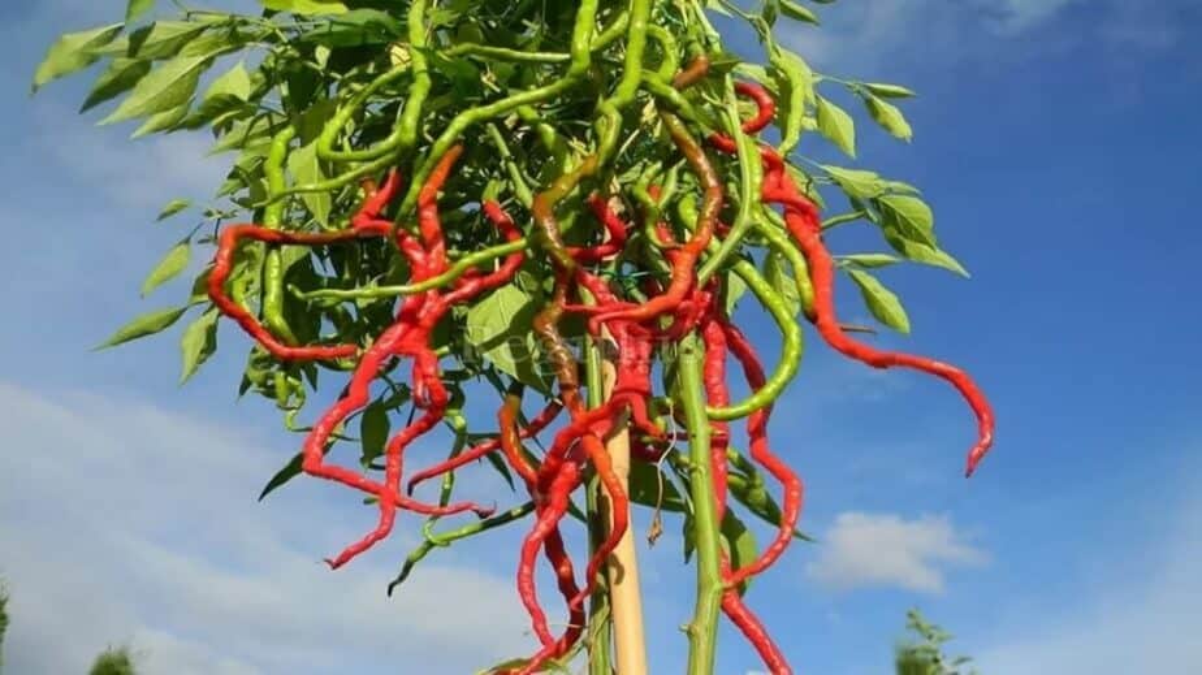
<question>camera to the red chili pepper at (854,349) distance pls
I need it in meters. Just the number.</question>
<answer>1.10</answer>
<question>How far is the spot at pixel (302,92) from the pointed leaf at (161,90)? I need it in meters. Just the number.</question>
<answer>0.09</answer>
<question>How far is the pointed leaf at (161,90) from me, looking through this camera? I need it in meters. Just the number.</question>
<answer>1.24</answer>
